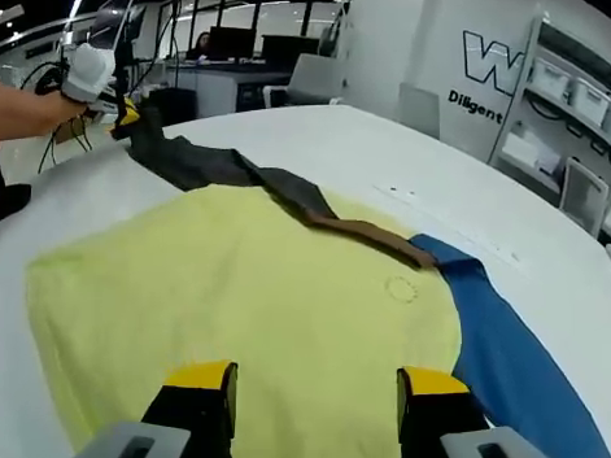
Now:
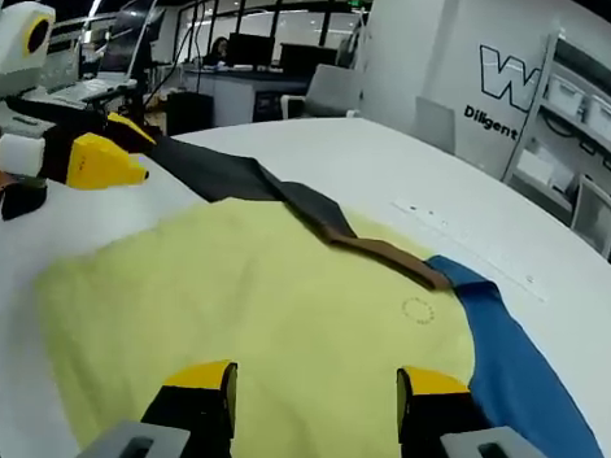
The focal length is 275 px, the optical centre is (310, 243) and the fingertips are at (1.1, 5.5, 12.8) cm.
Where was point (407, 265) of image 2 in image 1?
[391, 244]
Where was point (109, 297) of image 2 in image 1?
[95, 287]
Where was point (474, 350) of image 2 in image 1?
[460, 328]
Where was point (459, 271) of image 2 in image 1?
[443, 248]
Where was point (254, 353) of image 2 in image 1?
[240, 340]
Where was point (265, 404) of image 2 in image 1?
[251, 391]
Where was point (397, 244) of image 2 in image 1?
[379, 224]
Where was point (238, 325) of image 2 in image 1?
[222, 310]
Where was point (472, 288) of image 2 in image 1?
[457, 266]
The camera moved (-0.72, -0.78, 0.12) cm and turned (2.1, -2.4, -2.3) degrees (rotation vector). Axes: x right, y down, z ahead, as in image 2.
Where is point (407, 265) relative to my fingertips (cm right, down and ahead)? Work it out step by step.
Match in image 1: (391, 244)
Lens distortion: small
With the camera's turn undone = (391, 244) rotated by (-2.1, 2.4, 2.3) degrees = (403, 258)
Parallax in y = 258 - 265 = -7 px, too small to triangulate
Depth: about 27.9 cm
Right of the camera: about 10.4 cm
Down from the camera: about 2.3 cm
Offset = (right, down, depth) - fingertips = (10.4, 2.3, 27.9) - (1.1, 5.5, 12.8) = (9.3, -3.2, 15.1) cm
Would the fingertips close on that exact spot? no
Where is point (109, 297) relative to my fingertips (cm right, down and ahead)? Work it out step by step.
Match in image 1: (95, 287)
Lens distortion: too large to triangulate
Depth: about 18.4 cm
Right of the camera: about -17.0 cm
Down from the camera: about 4.6 cm
Offset = (right, down, depth) - fingertips = (-17.0, 4.6, 18.4) - (1.1, 5.5, 12.8) = (-18.1, -0.9, 5.6) cm
Would the fingertips close on that exact spot? no
